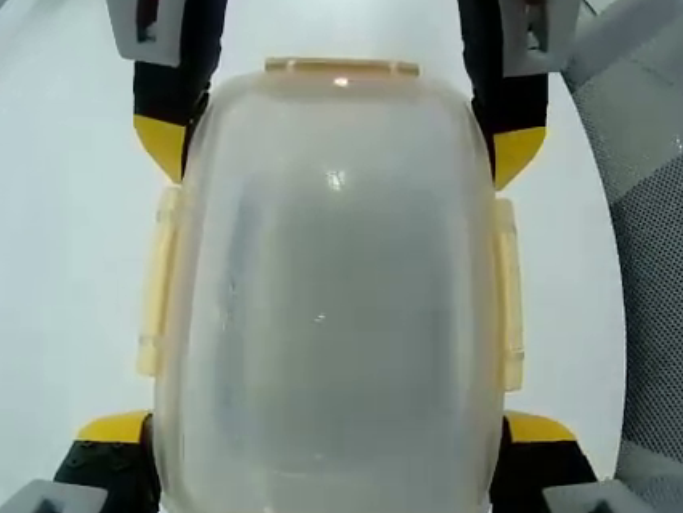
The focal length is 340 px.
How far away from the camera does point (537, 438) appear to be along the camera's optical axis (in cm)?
7.7

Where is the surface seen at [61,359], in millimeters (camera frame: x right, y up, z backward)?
(-180, -66, -156)

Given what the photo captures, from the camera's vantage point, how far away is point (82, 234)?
0.18 m

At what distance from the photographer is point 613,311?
160mm

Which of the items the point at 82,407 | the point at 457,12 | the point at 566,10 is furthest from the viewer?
the point at 457,12

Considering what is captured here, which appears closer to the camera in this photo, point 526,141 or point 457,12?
point 526,141

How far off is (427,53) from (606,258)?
0.625 ft

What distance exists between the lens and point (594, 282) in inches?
6.52

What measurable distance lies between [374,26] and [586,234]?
217mm

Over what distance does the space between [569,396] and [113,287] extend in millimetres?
272

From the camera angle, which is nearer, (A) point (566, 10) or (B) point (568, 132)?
(A) point (566, 10)

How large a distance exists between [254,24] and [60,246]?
0.23 m

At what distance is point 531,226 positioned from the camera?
0.576 feet

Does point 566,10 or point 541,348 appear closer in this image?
point 566,10

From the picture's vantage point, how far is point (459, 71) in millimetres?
209

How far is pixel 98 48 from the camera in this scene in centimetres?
23.8

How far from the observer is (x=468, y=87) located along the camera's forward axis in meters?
0.20

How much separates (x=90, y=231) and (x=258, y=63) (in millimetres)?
165

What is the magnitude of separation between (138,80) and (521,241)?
0.20m

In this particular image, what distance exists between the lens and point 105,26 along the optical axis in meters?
0.25

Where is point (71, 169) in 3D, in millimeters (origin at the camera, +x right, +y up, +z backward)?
(-207, 68, -194)

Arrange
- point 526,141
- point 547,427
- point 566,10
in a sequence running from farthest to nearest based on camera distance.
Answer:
1. point 526,141
2. point 547,427
3. point 566,10

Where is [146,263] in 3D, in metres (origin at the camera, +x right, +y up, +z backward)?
(-0.111, -0.004, -0.172)
